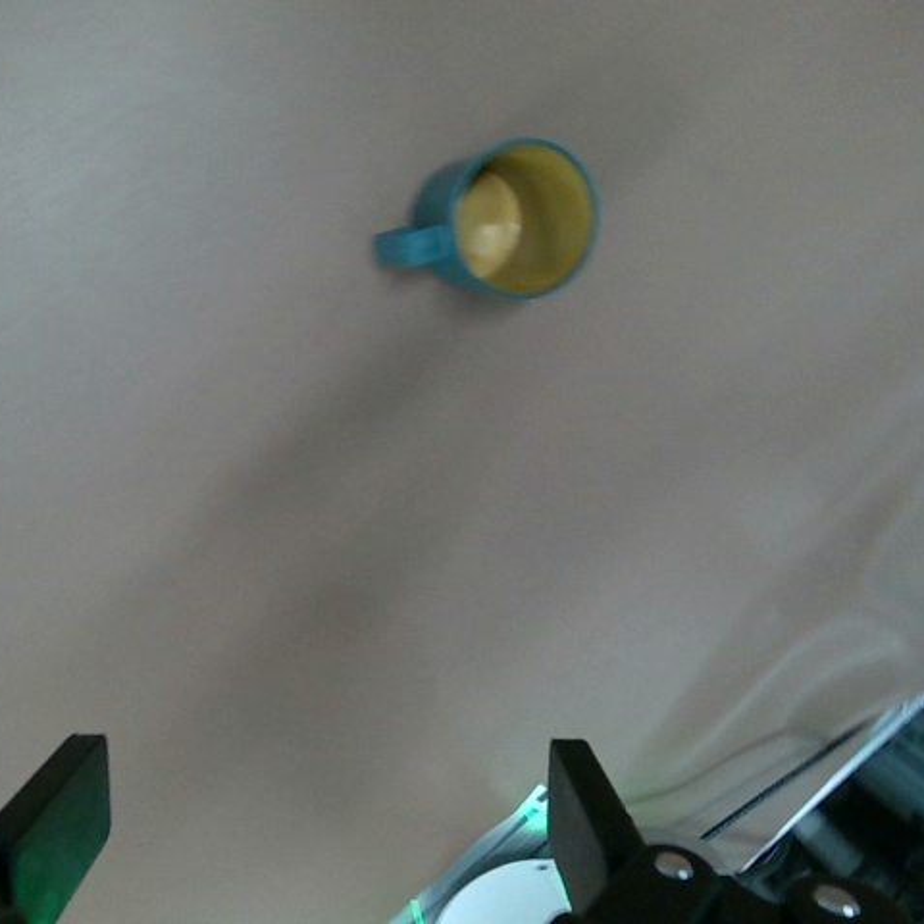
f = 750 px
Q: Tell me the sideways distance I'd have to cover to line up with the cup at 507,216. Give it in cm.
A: right: 9.2 centimetres
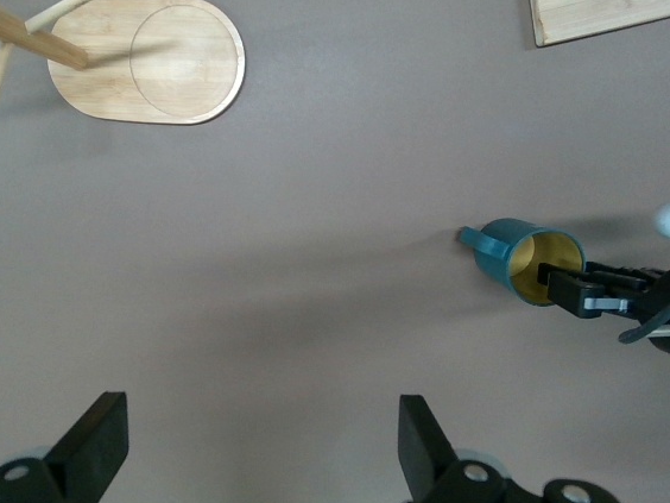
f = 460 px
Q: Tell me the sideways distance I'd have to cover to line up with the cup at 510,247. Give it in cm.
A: right: 22.9 centimetres
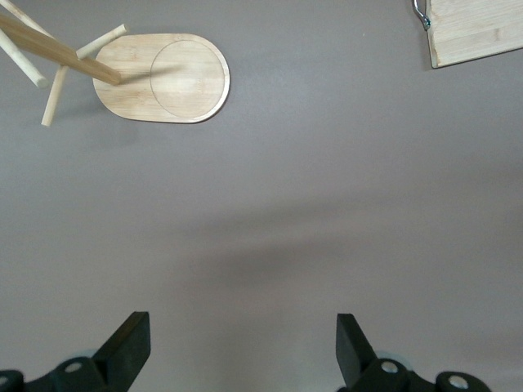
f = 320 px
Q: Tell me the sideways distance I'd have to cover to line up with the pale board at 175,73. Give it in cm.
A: left: 13.2 centimetres
